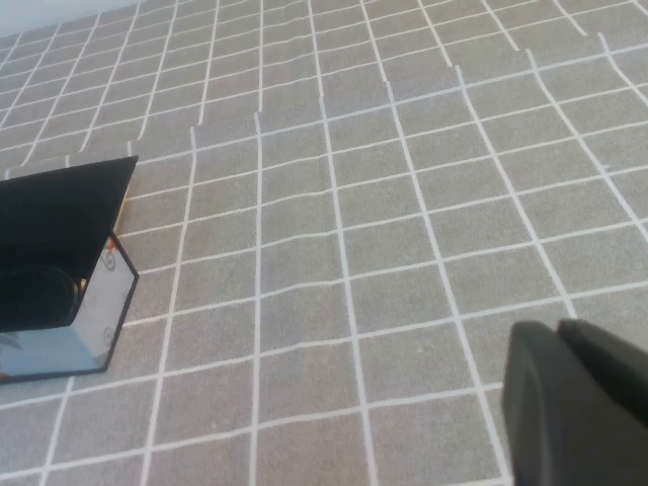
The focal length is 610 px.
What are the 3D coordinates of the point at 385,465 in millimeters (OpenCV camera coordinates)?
(27, 90, 266)

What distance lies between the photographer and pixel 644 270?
31.3cm

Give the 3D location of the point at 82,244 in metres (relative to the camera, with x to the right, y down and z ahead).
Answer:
(-0.133, -0.006, 0.342)

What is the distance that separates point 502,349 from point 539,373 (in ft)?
0.71

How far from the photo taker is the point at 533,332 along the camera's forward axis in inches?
4.18

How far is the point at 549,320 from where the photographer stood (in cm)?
30.0

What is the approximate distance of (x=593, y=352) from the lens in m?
0.10

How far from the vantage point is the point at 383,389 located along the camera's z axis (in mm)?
290

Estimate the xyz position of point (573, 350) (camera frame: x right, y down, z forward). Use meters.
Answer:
(0.039, 0.015, 0.097)

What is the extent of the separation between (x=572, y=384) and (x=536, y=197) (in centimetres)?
30.1

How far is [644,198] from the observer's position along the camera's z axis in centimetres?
34.4

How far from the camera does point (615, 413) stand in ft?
0.23

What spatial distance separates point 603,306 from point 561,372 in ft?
0.79

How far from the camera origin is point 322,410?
0.951ft

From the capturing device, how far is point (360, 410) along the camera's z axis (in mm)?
287
